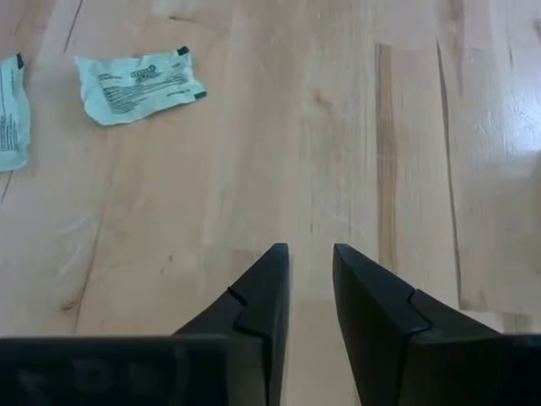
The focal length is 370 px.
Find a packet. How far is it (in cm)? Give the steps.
Pixel: (132, 86)
Edge pixels: (82, 92), (197, 81)
Size in the image = √((197 - 82)² + (92 - 81)²) = 116 px
True size ≈ 5.4 cm
Depth = focal length · true size / size in the image = 370 · 5.4 / 116 = 17.2 cm
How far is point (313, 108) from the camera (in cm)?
20.0
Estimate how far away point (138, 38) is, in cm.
19.0
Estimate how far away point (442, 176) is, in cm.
20.5
